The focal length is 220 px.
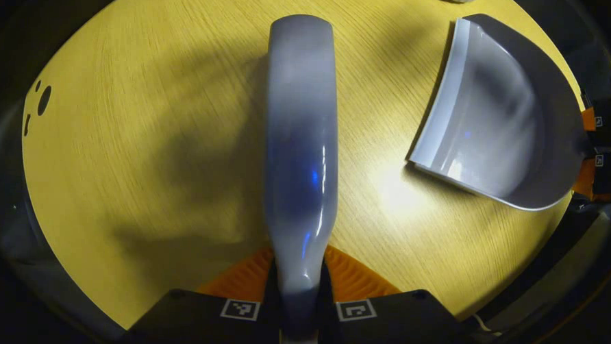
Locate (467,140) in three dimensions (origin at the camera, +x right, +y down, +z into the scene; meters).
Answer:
(0.125, -0.023, 0.134)

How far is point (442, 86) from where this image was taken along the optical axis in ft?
0.439

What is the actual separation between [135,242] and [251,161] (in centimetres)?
11.1

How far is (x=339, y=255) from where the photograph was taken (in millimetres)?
117

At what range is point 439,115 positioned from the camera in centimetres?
13.3

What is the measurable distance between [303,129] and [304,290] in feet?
0.285

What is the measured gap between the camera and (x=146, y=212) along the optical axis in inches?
4.51

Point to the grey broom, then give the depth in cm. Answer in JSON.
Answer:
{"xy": [301, 129], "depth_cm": 9.2}

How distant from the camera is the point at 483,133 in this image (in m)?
0.135

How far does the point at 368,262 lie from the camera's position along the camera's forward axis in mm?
128

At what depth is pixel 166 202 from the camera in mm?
116

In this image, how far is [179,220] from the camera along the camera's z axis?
117 millimetres

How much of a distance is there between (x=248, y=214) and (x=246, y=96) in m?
0.079

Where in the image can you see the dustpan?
[499, 116]

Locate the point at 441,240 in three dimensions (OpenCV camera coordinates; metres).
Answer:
(0.098, 0.060, 0.131)

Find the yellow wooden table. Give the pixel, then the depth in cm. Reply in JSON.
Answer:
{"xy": [151, 122], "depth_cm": 11.5}

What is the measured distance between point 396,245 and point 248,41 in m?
0.186
